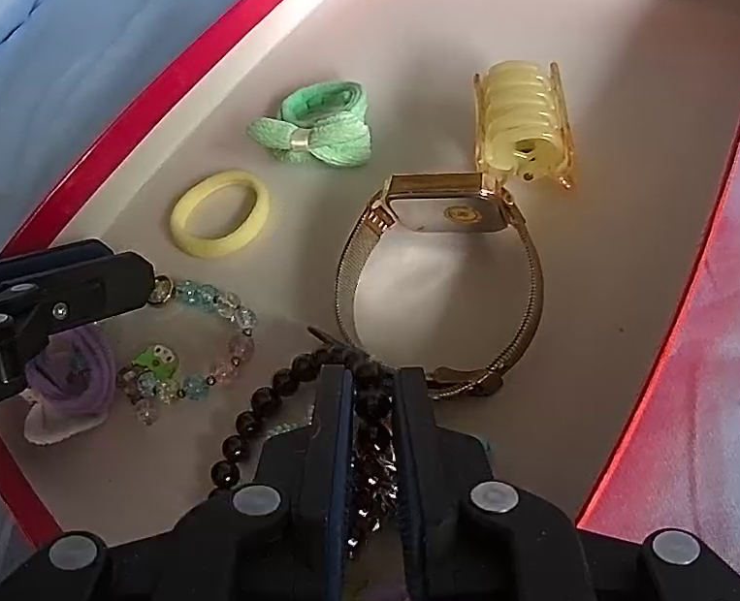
(1) Next: the surface at x=192, y=268 or the surface at x=446, y=202, which is closer to the camera? Reply in plain English.
Solution: Closer: the surface at x=446, y=202
(2) What's nearer the camera in this picture, the surface at x=120, y=432 or the surface at x=560, y=394? Reply in plain English.
Solution: the surface at x=560, y=394
(3) Which of the surface at x=283, y=536 and the surface at x=111, y=334 is at the greater distance from the camera? Reply in plain English.
Solution: Farther: the surface at x=111, y=334
(4) How far back from the lens is the surface at x=330, y=295? (Unit: mm) Reply in plain English.
Solution: Somewhere near 175 millimetres.
